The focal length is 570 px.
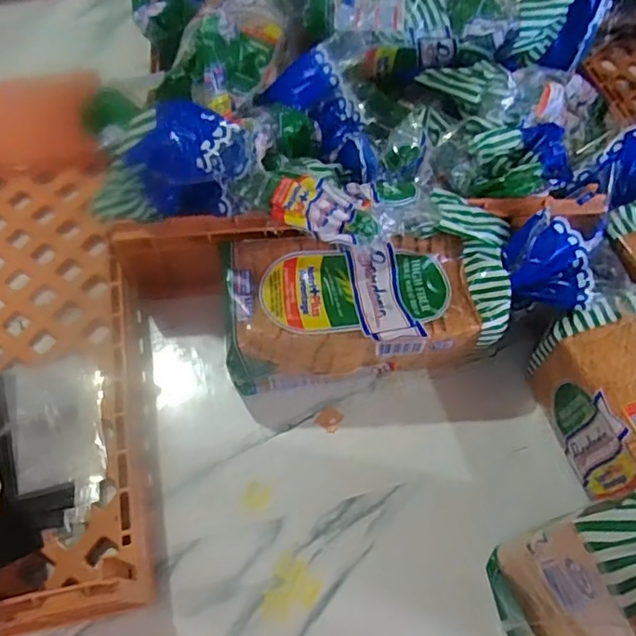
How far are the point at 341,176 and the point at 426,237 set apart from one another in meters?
0.12

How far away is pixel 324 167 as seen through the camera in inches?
23.02

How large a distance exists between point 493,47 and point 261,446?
0.52 m

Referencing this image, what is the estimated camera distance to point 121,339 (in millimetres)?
555

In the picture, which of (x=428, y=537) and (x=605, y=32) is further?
(x=605, y=32)

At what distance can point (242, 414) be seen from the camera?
58.4 cm

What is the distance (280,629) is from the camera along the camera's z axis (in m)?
0.49

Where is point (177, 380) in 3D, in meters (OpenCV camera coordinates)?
(-0.146, 0.065, 0.596)

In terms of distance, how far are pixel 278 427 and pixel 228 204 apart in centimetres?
22.6

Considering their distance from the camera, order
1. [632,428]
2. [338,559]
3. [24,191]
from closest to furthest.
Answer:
[632,428], [338,559], [24,191]

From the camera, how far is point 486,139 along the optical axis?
1.890ft

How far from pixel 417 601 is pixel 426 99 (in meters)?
0.55

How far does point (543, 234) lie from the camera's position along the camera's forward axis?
1.743ft

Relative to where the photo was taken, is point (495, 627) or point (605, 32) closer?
point (495, 627)

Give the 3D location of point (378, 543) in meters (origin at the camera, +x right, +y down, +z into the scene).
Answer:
(0.056, 0.208, 0.530)

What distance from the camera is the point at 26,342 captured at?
62.3 centimetres

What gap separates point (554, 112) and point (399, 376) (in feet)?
1.09

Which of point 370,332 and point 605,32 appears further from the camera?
point 605,32

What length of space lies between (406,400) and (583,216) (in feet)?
0.82

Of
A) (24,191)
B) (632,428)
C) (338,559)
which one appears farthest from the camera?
(24,191)

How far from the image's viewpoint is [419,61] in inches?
26.68

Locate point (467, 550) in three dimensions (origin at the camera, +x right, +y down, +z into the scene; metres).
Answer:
(0.138, 0.215, 0.530)

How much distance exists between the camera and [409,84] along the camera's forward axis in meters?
0.70
